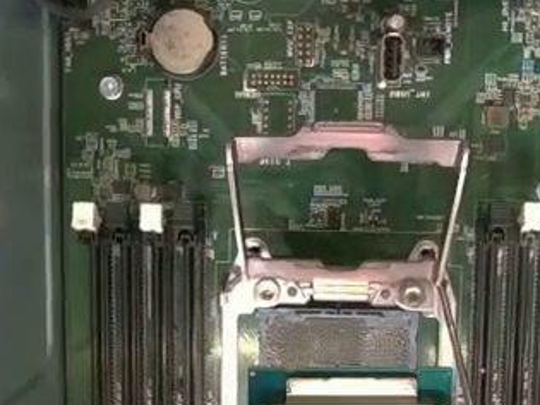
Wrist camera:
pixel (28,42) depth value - 8 in
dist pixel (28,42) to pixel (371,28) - 4 in
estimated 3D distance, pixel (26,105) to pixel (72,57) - 1 in
